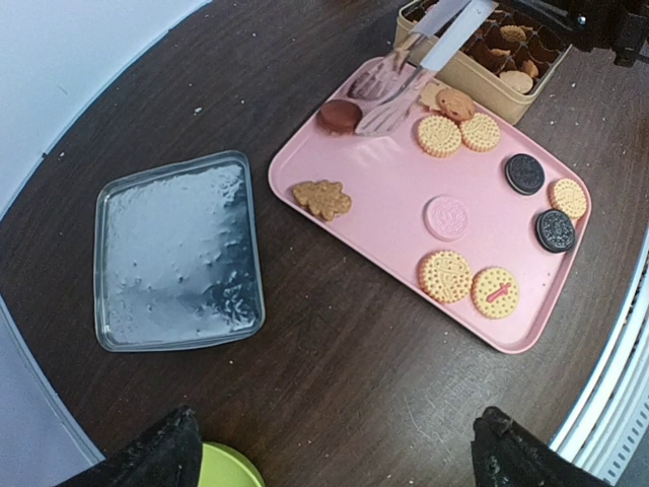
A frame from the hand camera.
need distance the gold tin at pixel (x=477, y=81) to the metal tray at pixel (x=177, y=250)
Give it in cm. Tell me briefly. About 35.7 cm.
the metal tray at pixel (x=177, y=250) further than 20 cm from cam Yes.
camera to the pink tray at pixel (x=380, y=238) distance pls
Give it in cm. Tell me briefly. Depth: 30.9 cm.
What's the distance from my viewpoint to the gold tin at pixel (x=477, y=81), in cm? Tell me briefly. Roughly 31.5 cm.
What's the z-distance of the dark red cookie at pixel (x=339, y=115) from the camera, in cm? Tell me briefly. Roughly 32.8 cm.
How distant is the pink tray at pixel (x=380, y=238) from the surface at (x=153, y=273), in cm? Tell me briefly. It comes to 22.4 cm.
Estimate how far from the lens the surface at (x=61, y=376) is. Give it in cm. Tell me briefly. It's roughly 28.4 cm from the lens.
